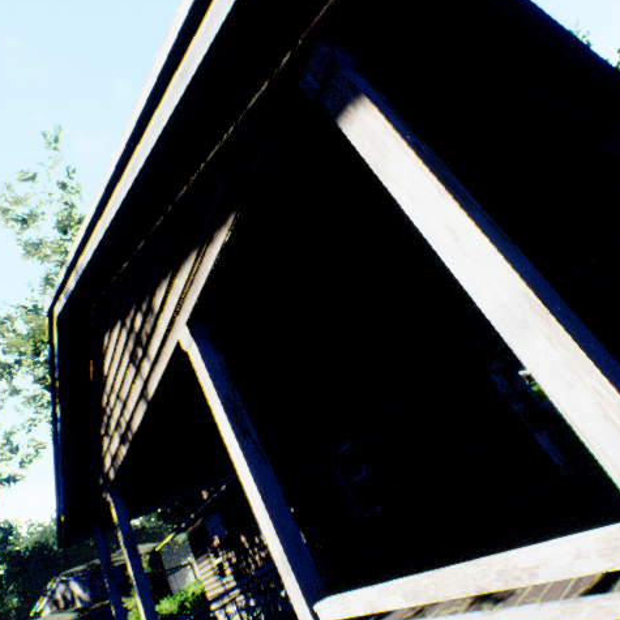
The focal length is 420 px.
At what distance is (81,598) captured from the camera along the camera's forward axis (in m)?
46.3

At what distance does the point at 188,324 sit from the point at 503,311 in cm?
284

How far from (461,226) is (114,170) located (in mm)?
2456

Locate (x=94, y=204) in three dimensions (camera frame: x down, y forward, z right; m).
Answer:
(-0.87, 3.42, -1.79)

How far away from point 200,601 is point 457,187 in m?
29.3

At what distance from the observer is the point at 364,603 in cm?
247

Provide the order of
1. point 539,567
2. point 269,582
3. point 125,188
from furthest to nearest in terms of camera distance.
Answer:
point 269,582, point 125,188, point 539,567

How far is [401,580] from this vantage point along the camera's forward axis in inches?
90.8

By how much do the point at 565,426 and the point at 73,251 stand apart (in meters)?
16.9

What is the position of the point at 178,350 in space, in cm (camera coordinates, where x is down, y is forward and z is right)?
(40, 410, -131)

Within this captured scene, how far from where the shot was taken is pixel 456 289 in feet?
22.7

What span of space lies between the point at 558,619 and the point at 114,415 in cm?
600

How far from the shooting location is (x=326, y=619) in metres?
2.78

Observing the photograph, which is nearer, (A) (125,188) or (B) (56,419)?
(A) (125,188)

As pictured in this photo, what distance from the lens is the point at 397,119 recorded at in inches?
78.8

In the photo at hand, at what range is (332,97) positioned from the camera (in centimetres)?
213

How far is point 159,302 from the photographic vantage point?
13.8ft

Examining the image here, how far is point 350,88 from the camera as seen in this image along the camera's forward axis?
6.67 ft

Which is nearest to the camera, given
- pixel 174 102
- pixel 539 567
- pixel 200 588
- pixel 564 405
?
pixel 564 405

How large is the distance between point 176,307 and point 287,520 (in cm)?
210

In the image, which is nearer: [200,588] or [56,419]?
[56,419]

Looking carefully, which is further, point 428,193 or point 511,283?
point 428,193

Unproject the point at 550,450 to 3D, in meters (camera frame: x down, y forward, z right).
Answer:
(2.12, 6.34, 3.60)
